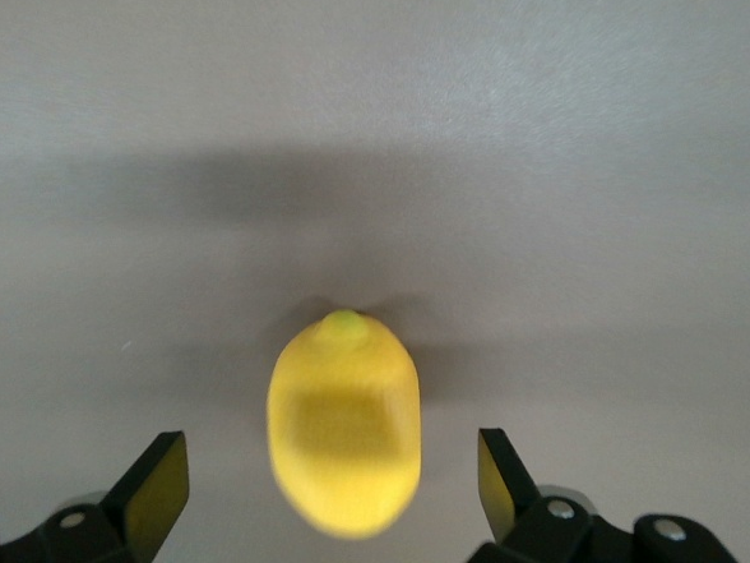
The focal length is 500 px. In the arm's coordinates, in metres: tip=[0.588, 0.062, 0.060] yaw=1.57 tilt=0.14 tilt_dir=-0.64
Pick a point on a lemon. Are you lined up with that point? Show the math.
Lemon: at (343, 390)
Going straight down, the gripper lands at: (337, 417)
Gap right in the picture ≈ 0.002 m
Gap up in the picture ≈ 0.009 m
Picture right, in the arm's axes = (cos(yaw), sin(yaw)) = (cos(1.57), sin(1.57)) = (0.001, 1.000)
Picture up, in the arm's axes = (-sin(yaw), cos(yaw)) = (-1.000, 0.001)
Move = gap right × picture right + gap up × picture up = 0.002 × (0.001, 1.000) + 0.009 × (-1.000, 0.001) = (-0.009, 0.002) m
Target = tip + move = (0.588, 0.062) + (-0.009, 0.002) = (0.579, 0.064) m
Length of the move = √((-0.009)² + 0.002²) = 0.009 m
Lined up (within 0.02 m)? 0.009 < 0.02, so yes
